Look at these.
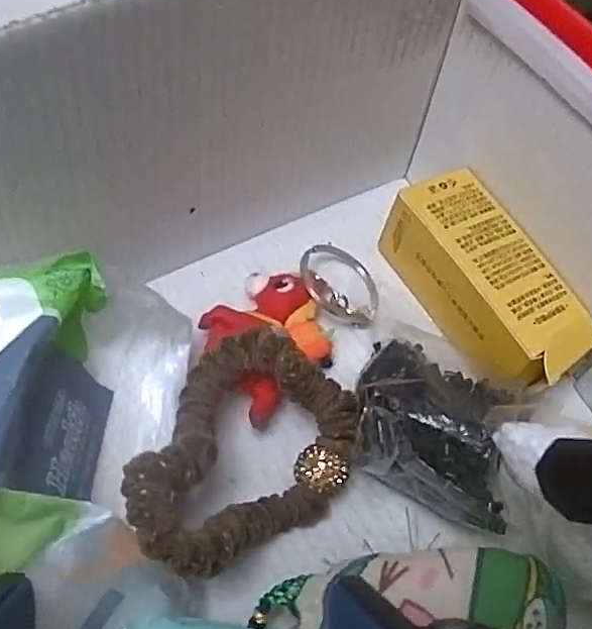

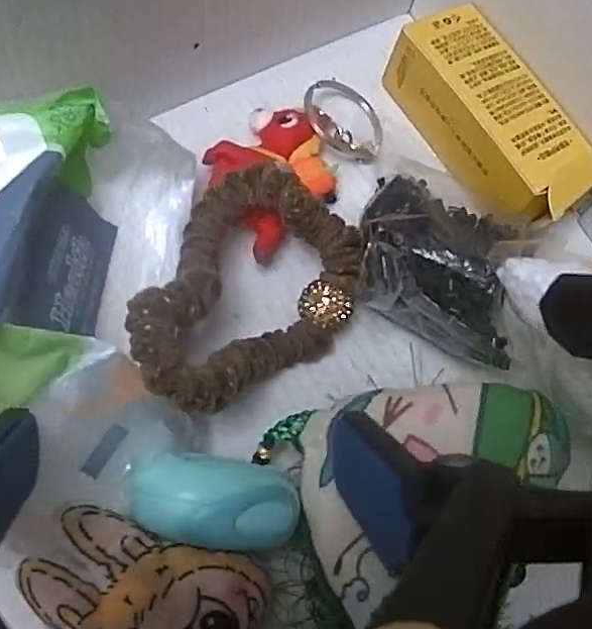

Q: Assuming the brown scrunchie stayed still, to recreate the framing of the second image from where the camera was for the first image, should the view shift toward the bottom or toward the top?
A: Toward the bottom
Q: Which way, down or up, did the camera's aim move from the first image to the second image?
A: Down
